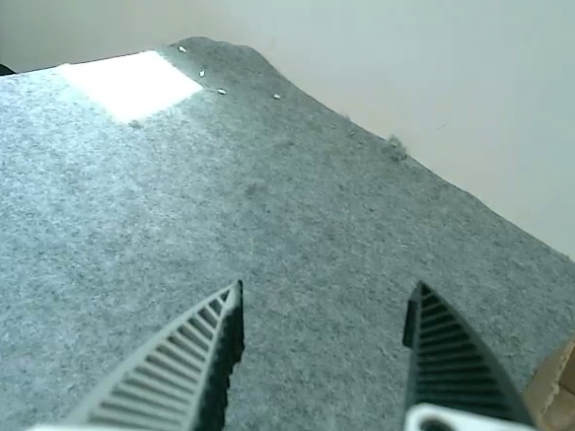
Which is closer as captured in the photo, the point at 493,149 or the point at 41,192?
the point at 41,192

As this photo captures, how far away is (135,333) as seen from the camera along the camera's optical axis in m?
0.27

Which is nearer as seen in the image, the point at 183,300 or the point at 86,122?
the point at 183,300

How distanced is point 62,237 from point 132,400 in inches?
10.12

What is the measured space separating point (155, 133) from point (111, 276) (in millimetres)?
162

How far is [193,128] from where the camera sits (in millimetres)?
433

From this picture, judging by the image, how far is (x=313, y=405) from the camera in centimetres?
27.2

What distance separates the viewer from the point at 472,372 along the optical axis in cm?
9.0

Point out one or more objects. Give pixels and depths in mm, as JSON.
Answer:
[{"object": "cardboard box", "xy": [569, 378], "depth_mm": 311}]

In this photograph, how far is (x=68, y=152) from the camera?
364 mm

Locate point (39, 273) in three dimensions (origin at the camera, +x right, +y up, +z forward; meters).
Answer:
(-0.154, -0.036, 0.280)

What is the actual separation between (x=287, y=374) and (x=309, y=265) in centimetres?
9.3

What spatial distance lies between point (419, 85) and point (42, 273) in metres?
0.42

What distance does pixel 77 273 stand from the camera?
28.9 cm

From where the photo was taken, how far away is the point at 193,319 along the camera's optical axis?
101 mm

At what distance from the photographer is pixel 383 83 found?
0.54 metres

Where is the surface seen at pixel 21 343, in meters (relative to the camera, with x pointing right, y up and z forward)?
(-0.150, -0.072, 0.251)

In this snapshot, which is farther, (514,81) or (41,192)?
(514,81)
